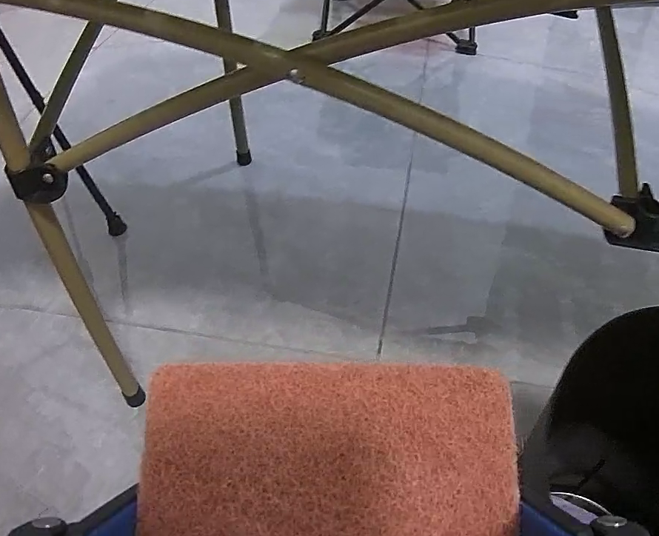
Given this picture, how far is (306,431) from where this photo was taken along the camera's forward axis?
0.127 metres

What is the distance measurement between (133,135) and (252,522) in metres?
0.263

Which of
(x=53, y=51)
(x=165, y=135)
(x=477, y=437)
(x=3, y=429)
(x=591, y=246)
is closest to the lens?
(x=477, y=437)

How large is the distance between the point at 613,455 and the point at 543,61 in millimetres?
967

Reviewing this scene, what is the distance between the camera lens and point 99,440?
539 mm

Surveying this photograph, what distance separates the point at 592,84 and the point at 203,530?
120.2cm

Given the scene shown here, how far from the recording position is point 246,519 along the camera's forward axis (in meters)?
0.116

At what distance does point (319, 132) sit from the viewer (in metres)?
0.902

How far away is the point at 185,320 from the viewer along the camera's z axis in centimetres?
64.7

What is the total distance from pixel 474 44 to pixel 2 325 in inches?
41.18

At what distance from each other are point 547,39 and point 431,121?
1.163 meters

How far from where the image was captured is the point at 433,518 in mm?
117

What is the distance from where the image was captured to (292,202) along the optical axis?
781 millimetres

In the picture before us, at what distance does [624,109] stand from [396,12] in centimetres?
107.1

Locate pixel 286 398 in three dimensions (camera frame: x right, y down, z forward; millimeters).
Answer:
(-11, 31, 131)

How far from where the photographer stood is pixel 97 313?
0.462 m

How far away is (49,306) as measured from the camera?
0.673 metres

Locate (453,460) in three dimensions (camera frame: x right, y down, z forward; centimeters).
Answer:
(3.0, 4.5, 12.5)

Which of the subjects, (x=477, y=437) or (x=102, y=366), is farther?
(x=102, y=366)

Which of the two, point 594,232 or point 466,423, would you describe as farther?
point 594,232

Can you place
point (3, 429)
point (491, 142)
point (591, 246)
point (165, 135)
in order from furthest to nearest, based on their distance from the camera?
point (165, 135), point (591, 246), point (3, 429), point (491, 142)

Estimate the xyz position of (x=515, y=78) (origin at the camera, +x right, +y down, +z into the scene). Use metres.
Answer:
(0.374, -0.398, 1.045)

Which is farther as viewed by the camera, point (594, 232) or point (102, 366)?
point (594, 232)
